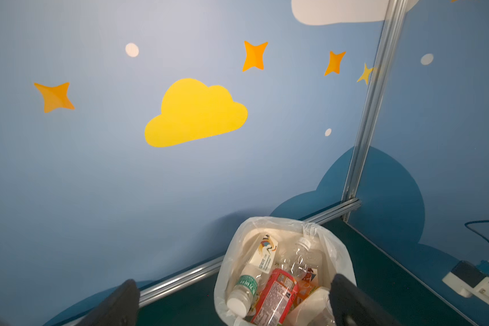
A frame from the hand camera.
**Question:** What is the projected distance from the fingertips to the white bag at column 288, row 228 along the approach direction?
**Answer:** 28.5 cm

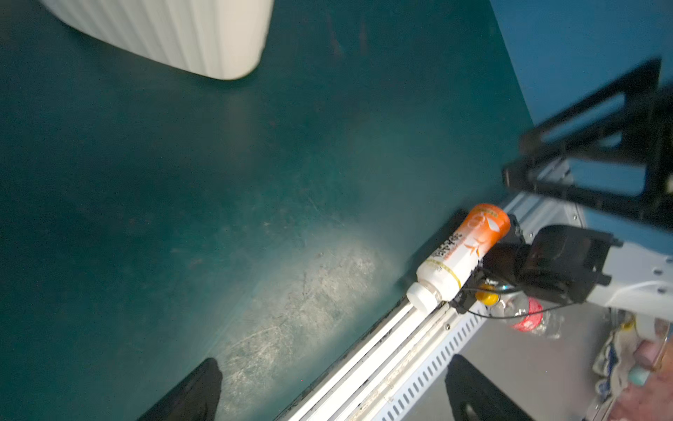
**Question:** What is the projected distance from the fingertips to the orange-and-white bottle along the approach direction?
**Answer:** 20.3 cm

